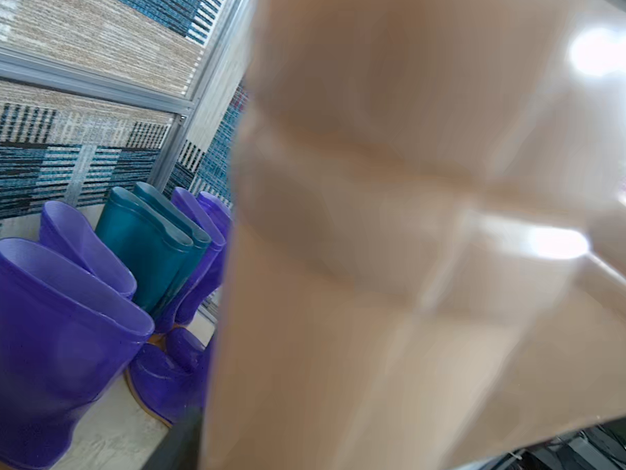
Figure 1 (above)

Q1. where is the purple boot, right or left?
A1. left

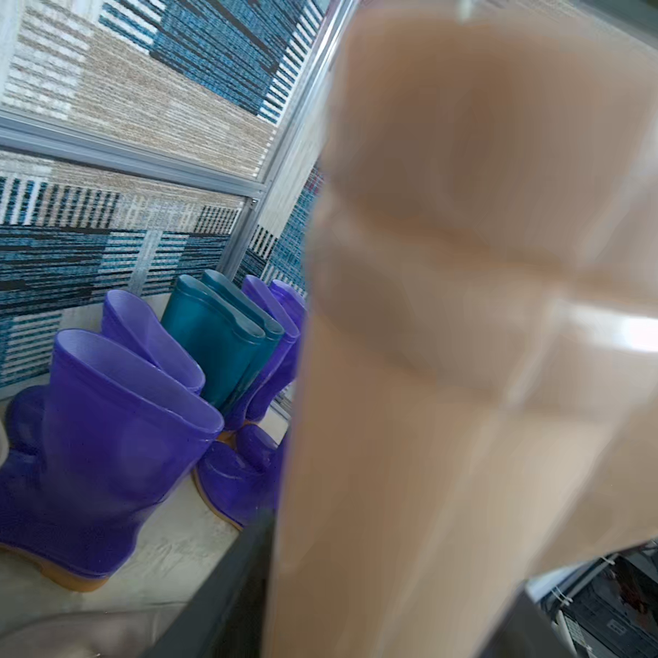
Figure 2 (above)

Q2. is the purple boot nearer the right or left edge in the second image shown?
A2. left

